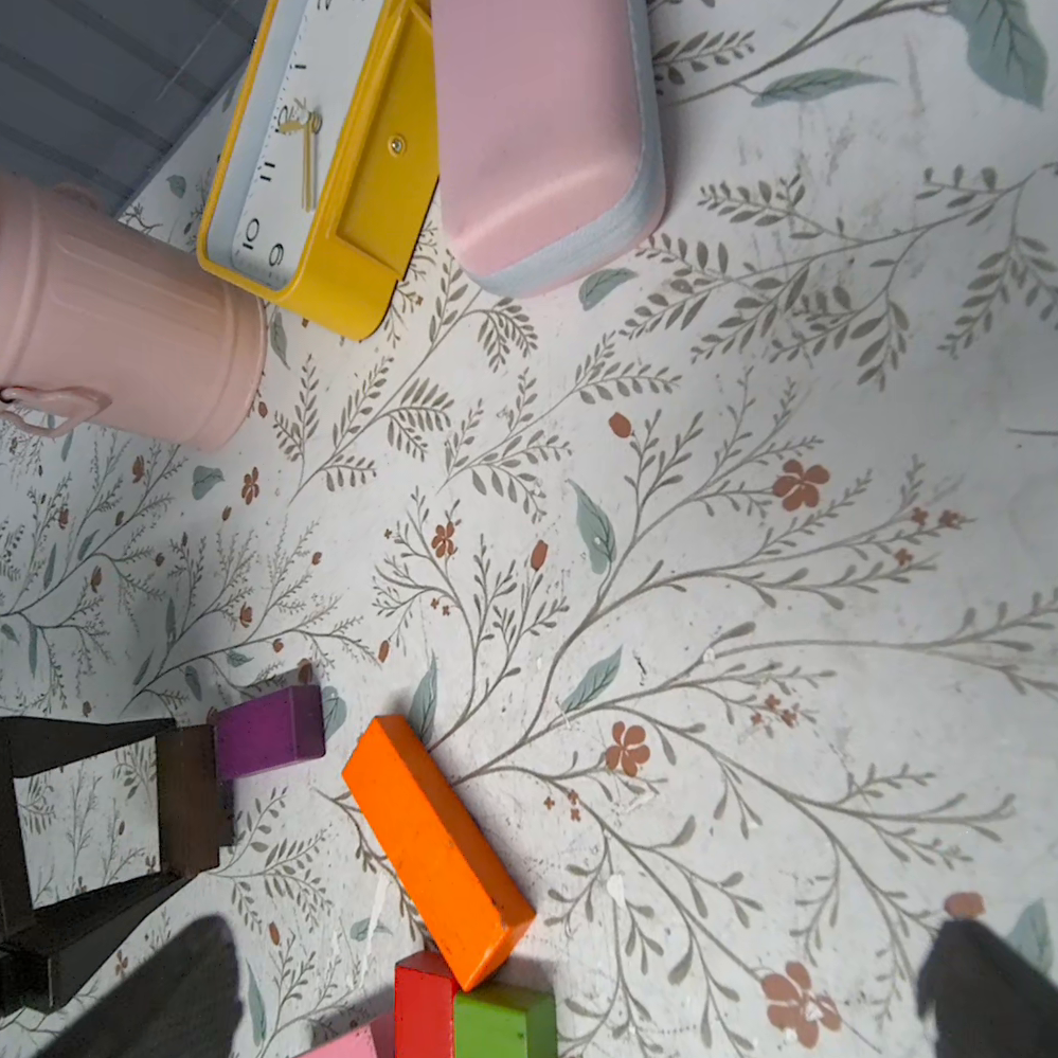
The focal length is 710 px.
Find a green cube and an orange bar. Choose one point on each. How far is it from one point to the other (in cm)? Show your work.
Green cube: at (507, 1033), depth ≈ 21.6 cm
Orange bar: at (458, 883), depth ≈ 23.5 cm
Difference across the image ≈ 3.9 cm
Depth difference = 23.5 - 21.6 = 1.9 cm
Total distance = √(difference across the image² + depth difference²) = √(3.9² + 1.9²) = 4.3 cm
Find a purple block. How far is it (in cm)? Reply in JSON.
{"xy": [267, 733], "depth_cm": 30.5}
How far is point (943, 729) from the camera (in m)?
0.17
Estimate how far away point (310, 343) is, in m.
0.34
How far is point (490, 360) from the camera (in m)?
0.27
